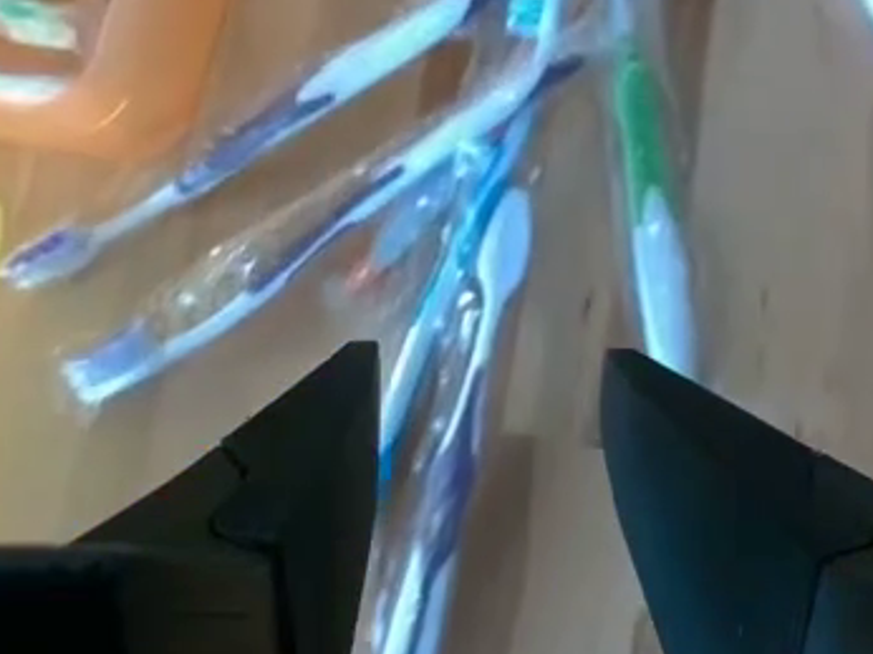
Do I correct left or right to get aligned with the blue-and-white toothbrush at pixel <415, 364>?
left
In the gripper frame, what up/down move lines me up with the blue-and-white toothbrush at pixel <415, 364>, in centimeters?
5.3 centimeters down
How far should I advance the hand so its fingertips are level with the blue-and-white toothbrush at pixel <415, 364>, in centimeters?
11.1 centimeters
